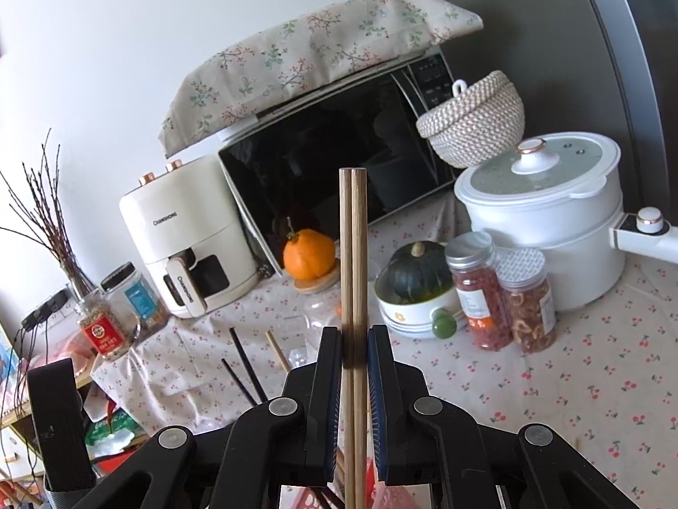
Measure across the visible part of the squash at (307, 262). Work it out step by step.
Physical span ≈ 7.5 cm
Edges: (304, 281), (314, 230)
Span in pixels = sqrt((314 - 304)^2 + (281 - 230)^2) = 52 px
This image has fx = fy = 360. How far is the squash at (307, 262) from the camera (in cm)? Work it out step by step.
Depth = focal length * physical span / span in pixels = 360 * 7.5 / 52 = 51.9 cm
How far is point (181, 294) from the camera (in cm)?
59.2
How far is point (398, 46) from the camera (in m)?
0.546
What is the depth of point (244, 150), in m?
0.559
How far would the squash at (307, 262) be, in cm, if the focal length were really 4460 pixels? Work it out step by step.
Depth = focal length * physical span / span in pixels = 4460 * 7.5 / 52 = 643.3 cm
